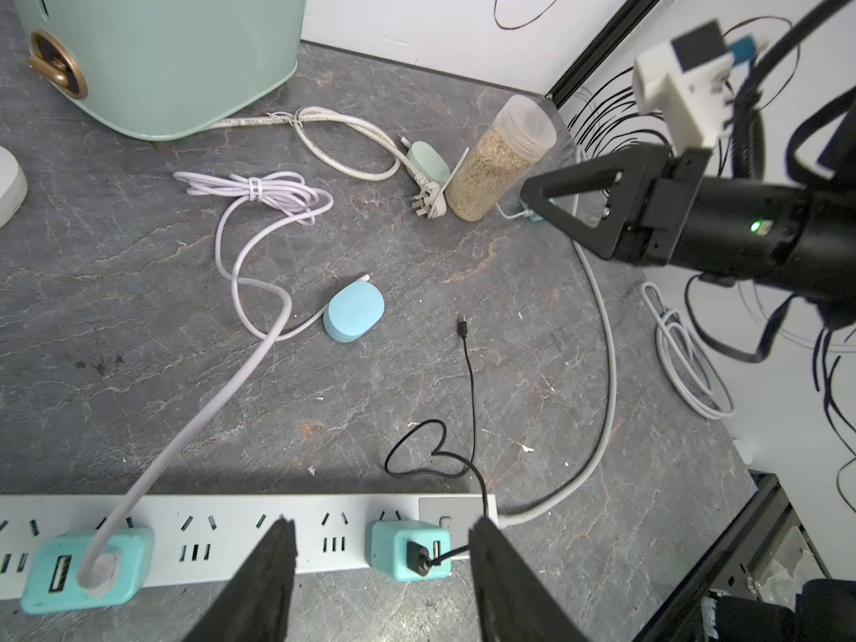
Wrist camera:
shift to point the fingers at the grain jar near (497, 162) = 0.128 m to the right / 0.058 m up
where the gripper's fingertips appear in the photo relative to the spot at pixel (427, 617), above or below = above
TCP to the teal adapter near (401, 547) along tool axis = 0.072 m
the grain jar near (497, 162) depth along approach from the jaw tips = 0.364 m
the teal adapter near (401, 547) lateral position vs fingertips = 0.012 m to the right
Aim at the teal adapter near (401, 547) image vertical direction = down
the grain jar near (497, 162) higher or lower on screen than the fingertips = higher
